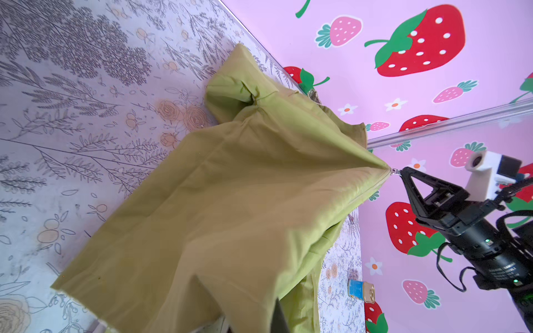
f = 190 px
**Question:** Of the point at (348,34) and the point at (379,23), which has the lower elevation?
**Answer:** point at (348,34)

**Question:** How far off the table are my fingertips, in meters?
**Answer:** 0.19

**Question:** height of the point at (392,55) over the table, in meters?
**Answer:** 0.21

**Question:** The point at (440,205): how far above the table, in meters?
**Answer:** 0.25

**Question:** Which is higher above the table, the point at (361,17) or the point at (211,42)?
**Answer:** point at (361,17)

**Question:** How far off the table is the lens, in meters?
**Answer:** 0.26

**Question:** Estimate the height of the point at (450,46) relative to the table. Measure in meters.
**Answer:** 0.31

